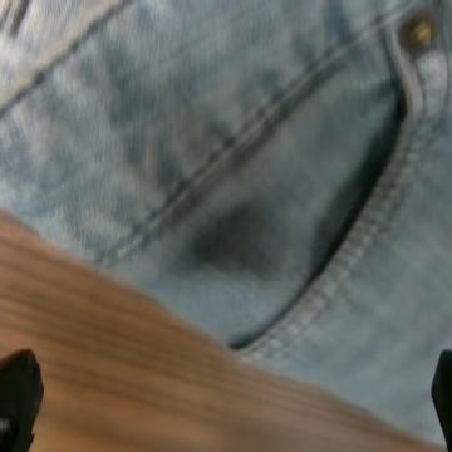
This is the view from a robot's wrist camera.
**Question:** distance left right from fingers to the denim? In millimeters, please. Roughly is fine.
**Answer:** Right by 38 millimeters

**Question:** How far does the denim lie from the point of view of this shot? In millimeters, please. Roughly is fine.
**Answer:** About 130 millimeters

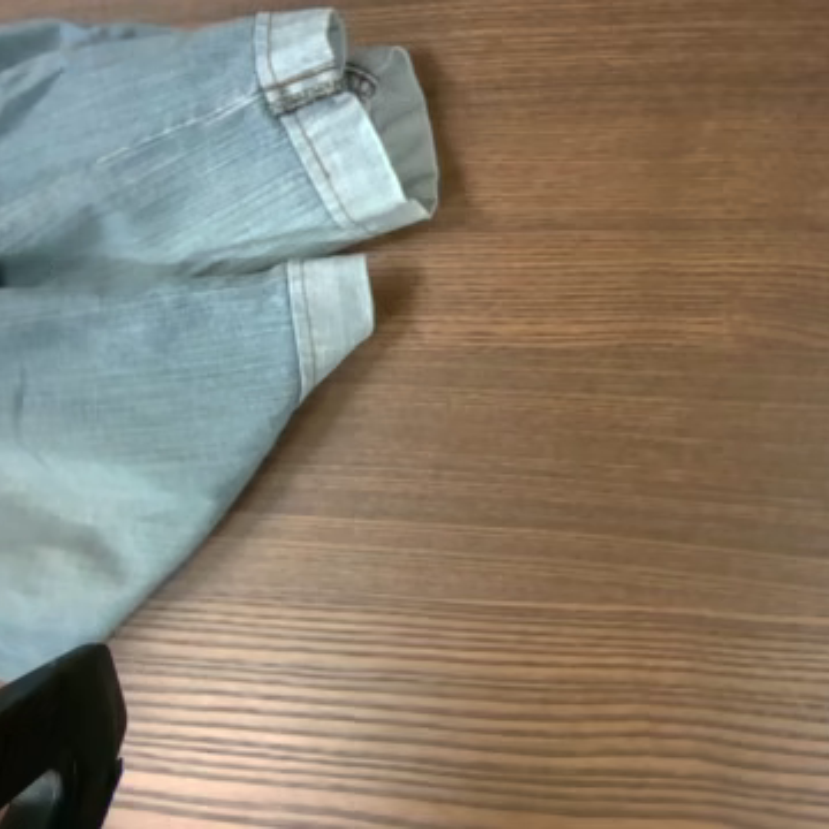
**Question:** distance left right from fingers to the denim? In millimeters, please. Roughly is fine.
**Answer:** Left by 197 millimeters

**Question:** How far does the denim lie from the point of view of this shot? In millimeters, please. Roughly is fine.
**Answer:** About 341 millimeters

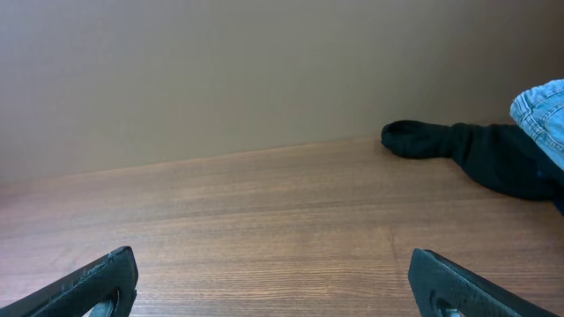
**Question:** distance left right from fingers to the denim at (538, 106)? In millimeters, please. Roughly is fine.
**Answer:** Right by 295 millimeters

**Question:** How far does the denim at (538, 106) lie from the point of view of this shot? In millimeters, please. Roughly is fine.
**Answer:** About 324 millimeters

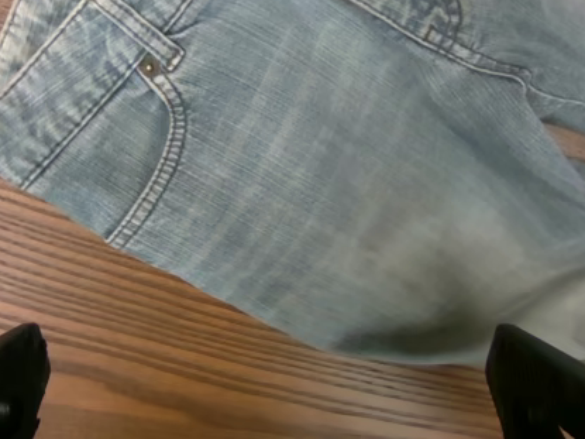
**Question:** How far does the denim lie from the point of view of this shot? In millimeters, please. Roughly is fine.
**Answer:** About 268 millimeters

